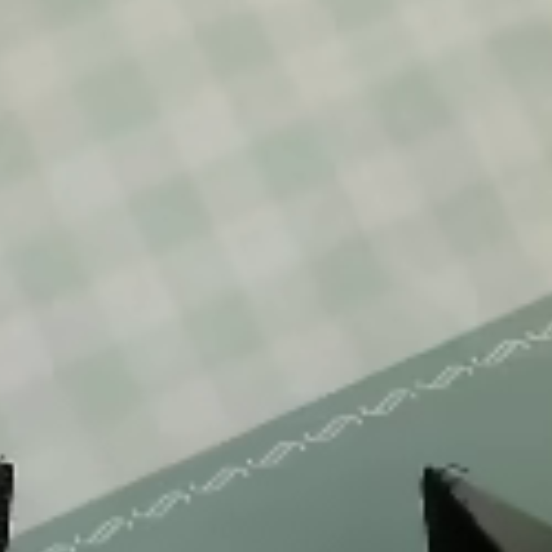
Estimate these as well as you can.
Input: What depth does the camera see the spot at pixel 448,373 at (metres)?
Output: 0.596
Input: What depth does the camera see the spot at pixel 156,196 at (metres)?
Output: 0.612
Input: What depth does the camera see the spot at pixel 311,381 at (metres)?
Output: 0.590
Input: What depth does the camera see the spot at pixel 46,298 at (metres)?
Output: 0.596
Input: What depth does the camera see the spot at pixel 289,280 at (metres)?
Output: 0.604
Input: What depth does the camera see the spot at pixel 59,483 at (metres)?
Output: 0.571
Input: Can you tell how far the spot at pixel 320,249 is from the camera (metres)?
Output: 0.609
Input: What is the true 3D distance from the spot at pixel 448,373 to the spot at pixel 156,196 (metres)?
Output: 0.194
